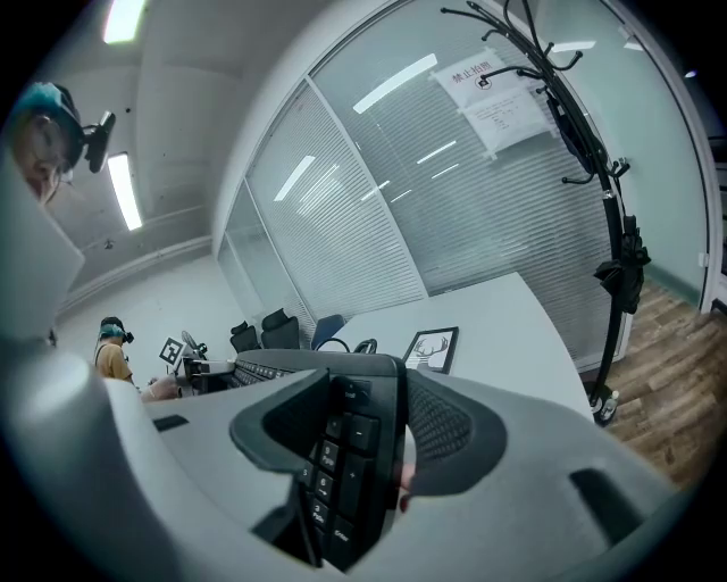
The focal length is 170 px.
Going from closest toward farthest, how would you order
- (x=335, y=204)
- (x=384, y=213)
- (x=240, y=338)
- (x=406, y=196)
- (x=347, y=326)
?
(x=406, y=196)
(x=384, y=213)
(x=335, y=204)
(x=347, y=326)
(x=240, y=338)

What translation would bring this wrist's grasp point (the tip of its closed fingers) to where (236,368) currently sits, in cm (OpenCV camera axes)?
(-24.6, 11.6, 16.3)

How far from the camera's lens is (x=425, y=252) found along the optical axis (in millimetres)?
815

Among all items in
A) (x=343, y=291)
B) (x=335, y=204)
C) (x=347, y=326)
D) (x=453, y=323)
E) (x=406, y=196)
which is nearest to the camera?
(x=453, y=323)

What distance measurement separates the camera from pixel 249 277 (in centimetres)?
208.9

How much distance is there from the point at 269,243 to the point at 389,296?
1.25 meters

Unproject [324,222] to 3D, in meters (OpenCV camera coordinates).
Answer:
(-0.263, -0.402, 1.058)

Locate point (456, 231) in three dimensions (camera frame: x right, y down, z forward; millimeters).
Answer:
(414, -238, 699)

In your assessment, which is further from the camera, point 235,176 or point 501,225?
point 235,176

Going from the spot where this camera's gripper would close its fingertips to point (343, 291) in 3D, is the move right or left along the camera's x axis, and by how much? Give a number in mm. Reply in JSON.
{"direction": "left", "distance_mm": 144}

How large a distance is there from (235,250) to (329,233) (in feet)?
6.16

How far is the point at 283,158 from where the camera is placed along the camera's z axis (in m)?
1.03

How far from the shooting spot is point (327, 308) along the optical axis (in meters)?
1.38

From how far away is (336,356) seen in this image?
11.4 centimetres

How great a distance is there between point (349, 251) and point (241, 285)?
236.0cm

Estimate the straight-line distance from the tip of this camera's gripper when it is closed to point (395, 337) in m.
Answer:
0.59

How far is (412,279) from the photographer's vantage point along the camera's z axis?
2.931 ft

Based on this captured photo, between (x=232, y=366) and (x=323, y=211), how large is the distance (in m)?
0.98

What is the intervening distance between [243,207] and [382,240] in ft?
5.52

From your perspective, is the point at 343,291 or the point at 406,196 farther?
the point at 343,291

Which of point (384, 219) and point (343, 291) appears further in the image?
point (343, 291)

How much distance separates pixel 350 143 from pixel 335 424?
42.10 inches

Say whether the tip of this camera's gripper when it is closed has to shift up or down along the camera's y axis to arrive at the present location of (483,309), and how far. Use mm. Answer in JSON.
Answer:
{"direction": "down", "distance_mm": 37}

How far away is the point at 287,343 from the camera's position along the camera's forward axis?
1.58m

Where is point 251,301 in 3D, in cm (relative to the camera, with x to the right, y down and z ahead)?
(-178.6, 28.5, 239.3)

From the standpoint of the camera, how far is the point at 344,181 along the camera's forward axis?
87.5 centimetres

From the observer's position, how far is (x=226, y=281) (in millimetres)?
2853
